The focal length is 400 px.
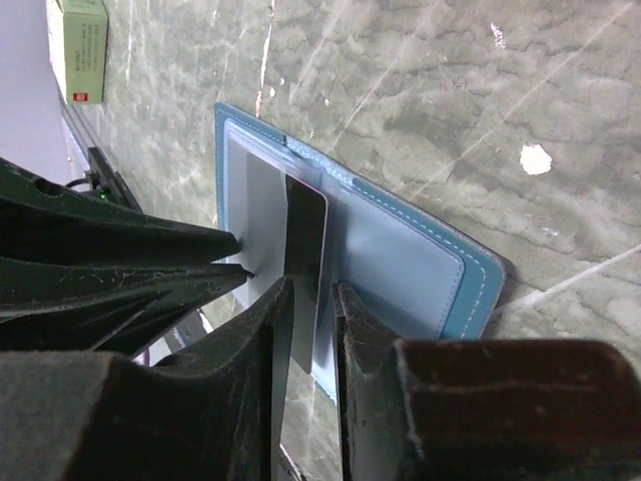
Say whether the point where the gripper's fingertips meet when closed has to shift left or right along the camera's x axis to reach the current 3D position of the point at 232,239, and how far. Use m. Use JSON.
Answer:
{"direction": "left", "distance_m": 0.043}

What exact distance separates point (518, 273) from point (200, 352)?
7.9 cm

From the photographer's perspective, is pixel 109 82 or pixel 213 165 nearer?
pixel 213 165

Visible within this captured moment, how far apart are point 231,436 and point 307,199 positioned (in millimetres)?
91

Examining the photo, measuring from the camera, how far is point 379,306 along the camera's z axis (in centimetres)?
13.6

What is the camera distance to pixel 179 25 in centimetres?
22.0

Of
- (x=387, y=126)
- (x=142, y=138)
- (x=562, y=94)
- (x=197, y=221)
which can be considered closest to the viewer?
(x=562, y=94)

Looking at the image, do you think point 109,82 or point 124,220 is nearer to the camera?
point 124,220

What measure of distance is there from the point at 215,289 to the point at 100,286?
0.160ft

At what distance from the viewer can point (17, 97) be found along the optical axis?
0.561 metres

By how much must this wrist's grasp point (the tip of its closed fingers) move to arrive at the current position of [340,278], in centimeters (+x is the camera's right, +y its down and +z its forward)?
(0.8, -0.2, 0.0)

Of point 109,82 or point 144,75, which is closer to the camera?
point 144,75

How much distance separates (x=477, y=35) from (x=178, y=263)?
152 mm

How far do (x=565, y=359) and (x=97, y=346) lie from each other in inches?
6.53

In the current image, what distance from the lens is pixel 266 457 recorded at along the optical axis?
8.5 cm

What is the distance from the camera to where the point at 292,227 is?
6.05 inches

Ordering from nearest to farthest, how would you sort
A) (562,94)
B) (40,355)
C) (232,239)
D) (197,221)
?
(40,355) < (562,94) < (232,239) < (197,221)

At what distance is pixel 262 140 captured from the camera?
15.9 cm

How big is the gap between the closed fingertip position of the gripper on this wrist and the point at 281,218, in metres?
0.030

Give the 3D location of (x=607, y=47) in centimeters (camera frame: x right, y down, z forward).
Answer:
(5.4, -3.7, 7.6)

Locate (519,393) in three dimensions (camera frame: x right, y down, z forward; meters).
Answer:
(0.016, 0.013, 0.032)

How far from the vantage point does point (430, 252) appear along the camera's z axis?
114 millimetres

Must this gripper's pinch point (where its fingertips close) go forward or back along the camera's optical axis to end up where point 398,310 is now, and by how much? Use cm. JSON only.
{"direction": "back", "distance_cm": 2.0}

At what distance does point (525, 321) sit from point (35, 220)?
0.163m

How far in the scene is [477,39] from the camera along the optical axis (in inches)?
3.72

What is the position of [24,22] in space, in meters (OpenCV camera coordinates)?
(-0.396, -0.281, 0.510)

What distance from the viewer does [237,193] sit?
186mm
